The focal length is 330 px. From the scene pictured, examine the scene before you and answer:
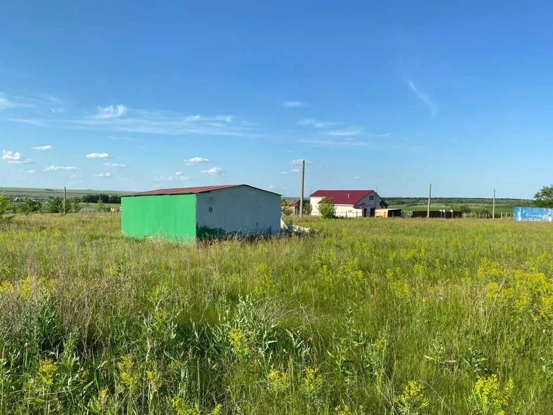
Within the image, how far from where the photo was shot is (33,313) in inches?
131

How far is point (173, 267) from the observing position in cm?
701

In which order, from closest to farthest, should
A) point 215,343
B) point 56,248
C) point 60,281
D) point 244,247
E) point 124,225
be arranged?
point 215,343 → point 60,281 → point 56,248 → point 244,247 → point 124,225

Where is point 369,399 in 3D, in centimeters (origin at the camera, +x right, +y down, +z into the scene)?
(75, 155, 269)

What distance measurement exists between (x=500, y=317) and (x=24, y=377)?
5160 millimetres

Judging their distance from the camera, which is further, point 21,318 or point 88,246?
point 88,246

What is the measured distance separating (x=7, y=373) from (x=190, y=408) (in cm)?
159

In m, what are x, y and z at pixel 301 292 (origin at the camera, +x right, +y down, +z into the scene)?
(0.41, 1.42, 5.61)

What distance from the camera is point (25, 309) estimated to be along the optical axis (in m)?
3.42

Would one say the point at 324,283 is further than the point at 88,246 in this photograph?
No

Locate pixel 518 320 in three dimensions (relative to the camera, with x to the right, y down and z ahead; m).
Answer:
(3.00, 1.39, 4.12)

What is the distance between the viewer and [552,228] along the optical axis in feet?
82.7

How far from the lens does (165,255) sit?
8.52 metres

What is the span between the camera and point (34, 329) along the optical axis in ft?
10.3

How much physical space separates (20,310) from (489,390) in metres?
4.36

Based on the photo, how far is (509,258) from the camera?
30.9 feet

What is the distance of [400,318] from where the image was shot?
14.2 ft

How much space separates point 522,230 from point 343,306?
23495 millimetres

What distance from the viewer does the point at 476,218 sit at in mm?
51906

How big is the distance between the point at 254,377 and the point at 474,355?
2051 millimetres

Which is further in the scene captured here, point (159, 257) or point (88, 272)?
point (159, 257)

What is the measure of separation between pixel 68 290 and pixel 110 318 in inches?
38.2

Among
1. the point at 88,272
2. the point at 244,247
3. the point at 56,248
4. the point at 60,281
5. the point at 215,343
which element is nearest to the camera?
the point at 215,343
